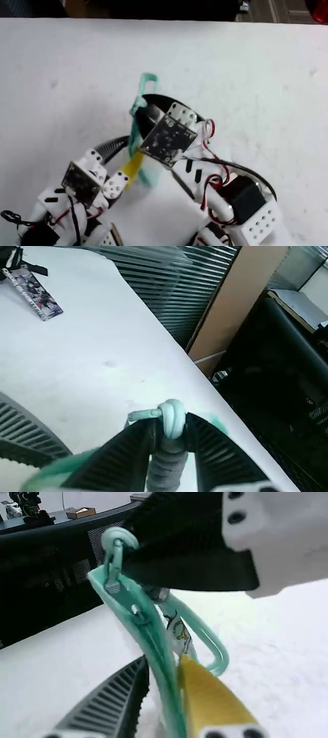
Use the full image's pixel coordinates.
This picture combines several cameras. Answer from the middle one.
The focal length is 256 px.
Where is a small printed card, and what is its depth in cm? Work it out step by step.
Position in the image: (34, 293)
Edge pixels: (25, 298), (41, 285)
Size in pixels = sqrt((41 - 25)**2 + (298 - 285)**2) = 21 px
Real size ~ 4.0 cm
Depth = focal length * real size / size in pixels = 256 * 4.0 / 21 = 48.8 cm
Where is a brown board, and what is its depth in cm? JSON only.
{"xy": [245, 296], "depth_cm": 120.8}
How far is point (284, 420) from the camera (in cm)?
63.3
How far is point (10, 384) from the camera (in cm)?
36.7
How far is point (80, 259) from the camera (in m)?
0.679
